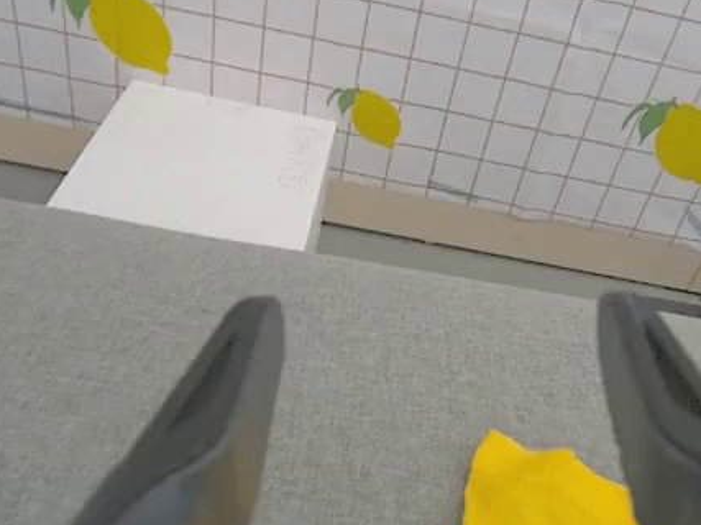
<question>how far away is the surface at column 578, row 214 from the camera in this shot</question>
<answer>Estimated at 93.1 cm.</answer>
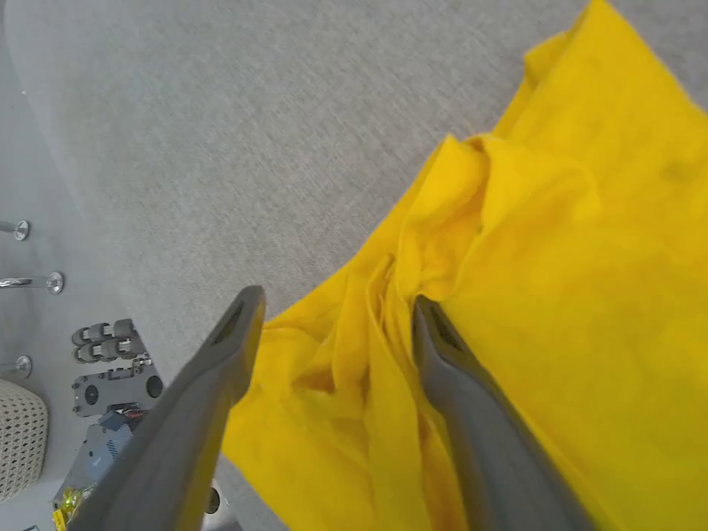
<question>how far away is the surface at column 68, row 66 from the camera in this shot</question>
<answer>Estimated at 20.1 cm.</answer>
